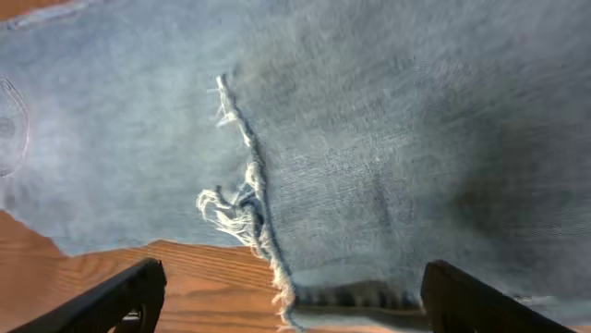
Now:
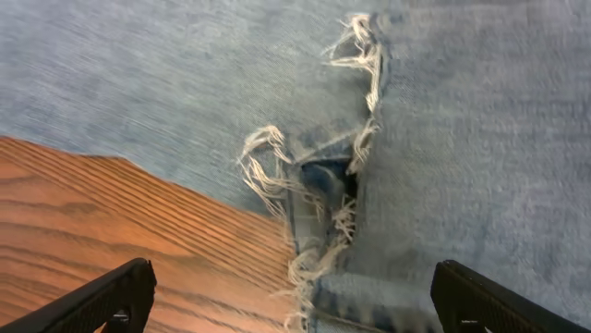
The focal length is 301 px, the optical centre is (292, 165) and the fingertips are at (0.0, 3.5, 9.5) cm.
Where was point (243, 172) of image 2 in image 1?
[213, 223]
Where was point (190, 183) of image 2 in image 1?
[199, 241]
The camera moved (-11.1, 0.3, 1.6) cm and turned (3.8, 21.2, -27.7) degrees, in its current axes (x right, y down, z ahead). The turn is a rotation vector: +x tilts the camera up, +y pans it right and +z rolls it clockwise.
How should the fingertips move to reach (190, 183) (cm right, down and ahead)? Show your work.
Match in image 1: (199, 241)
Lens distortion: small
Corrected for the turn = (199, 241) rotated by (-3.8, -21.2, 27.7) degrees = (15, 186)
Shift in x = 15 - 190 = -175 px
Pixels from centre = 15 - 292 = -277 px
Depth = (focal length * move right - pixels from centre * move ahead) / shift = (301 * (-11.1) - (-277) * 1.6) / (-175) = (-3341.1 - (-443.2)) / (-175) = -2897.9 / (-175) = 16.6 cm
Right of the camera = (x - centre x) * depth / focal length = (190 - 292) * 16.6 / 301 = -5.6 cm
Down from the camera = (y - centre y) * depth / focal length = (183 - 165) * 16.6 / 301 = 1.0 cm
Offset = (right, down, depth) - fingertips = (-5.6, 1.0, 16.6) - (0.0, 3.5, 9.5) = (-5.6, -2.5, 7.1) cm
Would the fingertips close on that exact spot? no
